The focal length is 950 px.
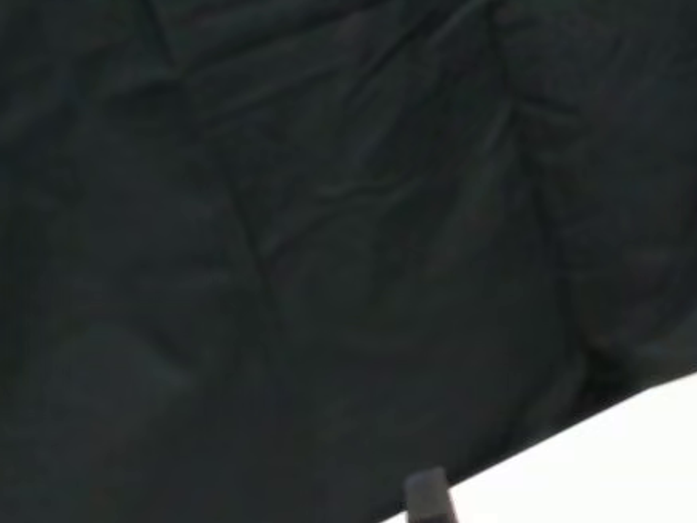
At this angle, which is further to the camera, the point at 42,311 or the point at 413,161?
the point at 413,161

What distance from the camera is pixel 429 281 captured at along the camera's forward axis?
0.518 meters

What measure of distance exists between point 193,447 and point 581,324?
0.241 meters

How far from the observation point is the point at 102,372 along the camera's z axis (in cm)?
46.8

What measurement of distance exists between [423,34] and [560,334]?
0.198 m

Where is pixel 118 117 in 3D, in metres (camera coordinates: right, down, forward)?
(-0.103, -0.065, 0.441)

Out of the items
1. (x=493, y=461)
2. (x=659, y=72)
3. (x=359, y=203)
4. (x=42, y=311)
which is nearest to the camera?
(x=42, y=311)

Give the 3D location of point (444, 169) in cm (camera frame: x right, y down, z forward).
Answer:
(5.1, -4.9, 51.0)

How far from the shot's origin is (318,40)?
465 millimetres

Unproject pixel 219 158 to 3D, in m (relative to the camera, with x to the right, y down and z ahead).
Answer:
(-0.061, -0.049, 0.459)

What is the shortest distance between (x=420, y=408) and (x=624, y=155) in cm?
18.4

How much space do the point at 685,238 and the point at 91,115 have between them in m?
0.334

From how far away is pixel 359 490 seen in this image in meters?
0.525

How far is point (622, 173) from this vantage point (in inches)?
21.20

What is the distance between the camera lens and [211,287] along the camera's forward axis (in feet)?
1.552

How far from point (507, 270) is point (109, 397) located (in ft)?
0.739

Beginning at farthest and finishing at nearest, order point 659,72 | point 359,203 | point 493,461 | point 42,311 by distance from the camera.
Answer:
1. point 493,461
2. point 659,72
3. point 359,203
4. point 42,311

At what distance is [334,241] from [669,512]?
0.682ft

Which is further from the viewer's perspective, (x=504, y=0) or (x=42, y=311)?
(x=504, y=0)

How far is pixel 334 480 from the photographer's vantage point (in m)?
0.518

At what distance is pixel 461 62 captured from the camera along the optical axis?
0.506 meters

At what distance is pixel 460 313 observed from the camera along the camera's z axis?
20.86 inches
